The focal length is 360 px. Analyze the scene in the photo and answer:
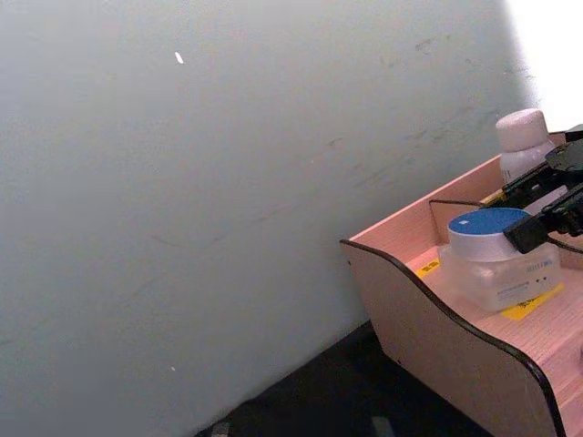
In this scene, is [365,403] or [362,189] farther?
[362,189]

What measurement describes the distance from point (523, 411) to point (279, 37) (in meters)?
0.432

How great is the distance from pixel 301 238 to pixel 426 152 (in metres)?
0.226

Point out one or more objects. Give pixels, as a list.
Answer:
- blue lid [489, 221]

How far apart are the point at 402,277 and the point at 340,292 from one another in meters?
0.186

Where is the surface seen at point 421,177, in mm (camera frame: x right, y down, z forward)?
(187, -51, 522)

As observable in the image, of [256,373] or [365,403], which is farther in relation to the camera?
[256,373]

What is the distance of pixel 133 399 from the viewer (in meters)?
0.425

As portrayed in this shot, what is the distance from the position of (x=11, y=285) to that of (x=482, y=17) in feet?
2.268

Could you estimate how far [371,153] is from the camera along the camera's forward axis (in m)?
0.487

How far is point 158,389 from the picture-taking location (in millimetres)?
434

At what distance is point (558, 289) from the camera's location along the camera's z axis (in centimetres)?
32.7

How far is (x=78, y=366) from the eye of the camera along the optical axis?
1.305 feet

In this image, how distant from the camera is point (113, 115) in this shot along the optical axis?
374 mm

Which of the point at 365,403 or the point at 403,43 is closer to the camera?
the point at 365,403

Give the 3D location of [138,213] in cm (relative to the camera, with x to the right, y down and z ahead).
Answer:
(-17.0, 0.0, 39.6)

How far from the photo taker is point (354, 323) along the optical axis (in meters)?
0.519

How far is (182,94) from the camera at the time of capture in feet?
1.293
